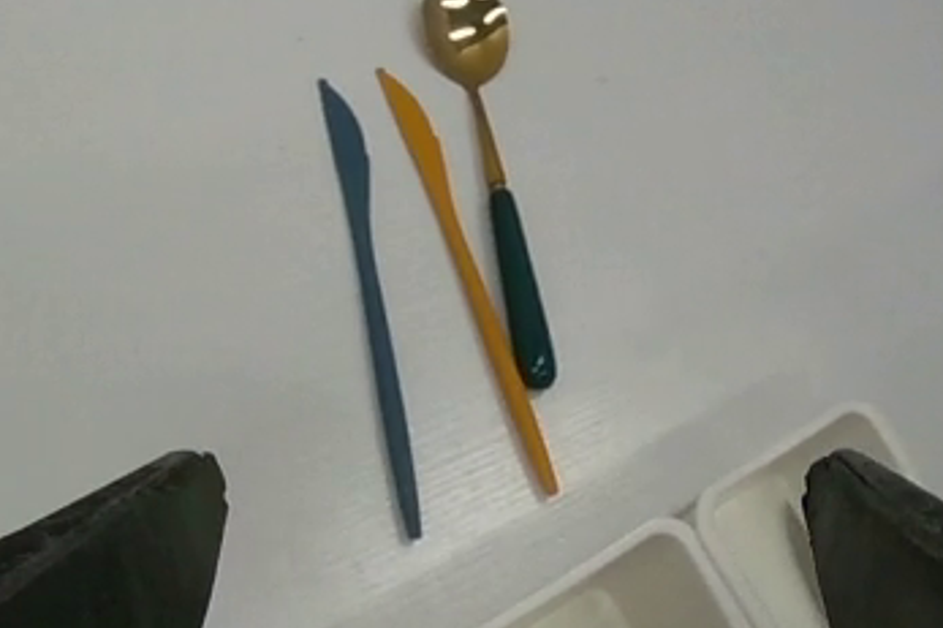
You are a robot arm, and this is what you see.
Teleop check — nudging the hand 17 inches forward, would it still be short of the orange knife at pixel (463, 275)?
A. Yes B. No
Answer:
B
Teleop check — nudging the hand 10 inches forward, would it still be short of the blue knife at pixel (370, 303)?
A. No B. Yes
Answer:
A
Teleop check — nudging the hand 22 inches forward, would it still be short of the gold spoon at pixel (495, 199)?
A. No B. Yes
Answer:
A
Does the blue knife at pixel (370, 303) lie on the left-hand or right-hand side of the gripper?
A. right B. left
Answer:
B
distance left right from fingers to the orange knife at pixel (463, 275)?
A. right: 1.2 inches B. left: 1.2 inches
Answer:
B
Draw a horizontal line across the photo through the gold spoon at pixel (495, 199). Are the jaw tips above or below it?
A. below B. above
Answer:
A
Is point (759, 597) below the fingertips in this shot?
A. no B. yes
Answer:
B
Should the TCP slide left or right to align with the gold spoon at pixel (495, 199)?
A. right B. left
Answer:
B
